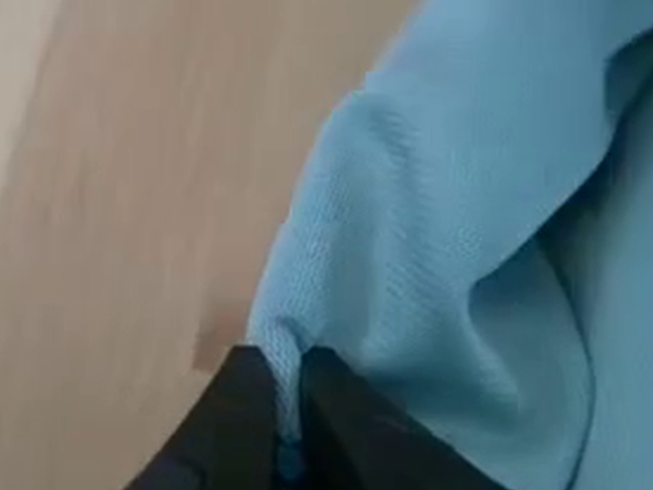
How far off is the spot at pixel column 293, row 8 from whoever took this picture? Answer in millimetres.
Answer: 160 mm
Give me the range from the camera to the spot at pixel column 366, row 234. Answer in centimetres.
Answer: 11.4 cm
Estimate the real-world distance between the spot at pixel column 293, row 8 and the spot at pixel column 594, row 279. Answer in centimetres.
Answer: 7.8 cm
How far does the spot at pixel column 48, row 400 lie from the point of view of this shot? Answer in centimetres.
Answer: 13.9 cm
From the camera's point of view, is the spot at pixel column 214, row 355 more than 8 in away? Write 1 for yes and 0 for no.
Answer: 0
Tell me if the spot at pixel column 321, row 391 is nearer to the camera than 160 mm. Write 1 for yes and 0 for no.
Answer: 1
